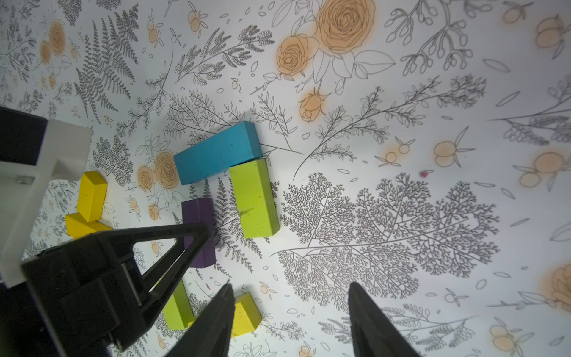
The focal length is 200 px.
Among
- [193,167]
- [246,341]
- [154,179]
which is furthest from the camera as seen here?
[154,179]

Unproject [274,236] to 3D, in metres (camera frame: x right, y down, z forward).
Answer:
(-0.012, 0.048, 0.182)

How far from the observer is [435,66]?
0.398 ft

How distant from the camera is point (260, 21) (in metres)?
0.160

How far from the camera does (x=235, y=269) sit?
20.6cm

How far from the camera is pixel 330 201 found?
0.158 metres

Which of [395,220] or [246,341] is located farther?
[246,341]

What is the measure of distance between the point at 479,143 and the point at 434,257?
0.238 feet

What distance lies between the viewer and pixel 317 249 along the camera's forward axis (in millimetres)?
167

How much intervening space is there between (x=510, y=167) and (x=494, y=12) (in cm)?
8.0

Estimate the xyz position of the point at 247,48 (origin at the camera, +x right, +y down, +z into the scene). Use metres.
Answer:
(-0.034, -0.103, 0.167)

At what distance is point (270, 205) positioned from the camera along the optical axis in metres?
0.170

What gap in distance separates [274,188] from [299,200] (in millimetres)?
25

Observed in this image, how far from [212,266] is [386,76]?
22.8 cm

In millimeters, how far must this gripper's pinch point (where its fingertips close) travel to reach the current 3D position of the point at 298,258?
82

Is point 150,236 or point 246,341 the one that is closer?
point 150,236

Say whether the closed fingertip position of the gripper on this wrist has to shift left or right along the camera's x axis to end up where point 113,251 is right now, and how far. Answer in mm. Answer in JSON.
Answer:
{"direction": "left", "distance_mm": 108}

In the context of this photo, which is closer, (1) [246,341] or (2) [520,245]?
(2) [520,245]

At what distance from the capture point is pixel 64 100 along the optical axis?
287 mm

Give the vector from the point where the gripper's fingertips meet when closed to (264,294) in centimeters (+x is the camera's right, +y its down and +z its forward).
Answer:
(-2.4, 5.4, 10.0)

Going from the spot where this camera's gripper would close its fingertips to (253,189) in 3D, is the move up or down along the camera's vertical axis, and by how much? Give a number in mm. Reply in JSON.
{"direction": "up", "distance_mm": 44}

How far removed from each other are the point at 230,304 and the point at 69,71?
1.250 feet

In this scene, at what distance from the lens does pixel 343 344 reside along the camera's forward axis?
6.69 inches

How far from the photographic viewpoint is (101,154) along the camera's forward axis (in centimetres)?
27.1

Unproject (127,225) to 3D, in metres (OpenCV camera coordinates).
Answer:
(-0.216, 0.058, 0.269)

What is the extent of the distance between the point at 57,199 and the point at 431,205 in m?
0.530

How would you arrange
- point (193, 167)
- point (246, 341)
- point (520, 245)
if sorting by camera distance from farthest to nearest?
point (246, 341), point (193, 167), point (520, 245)
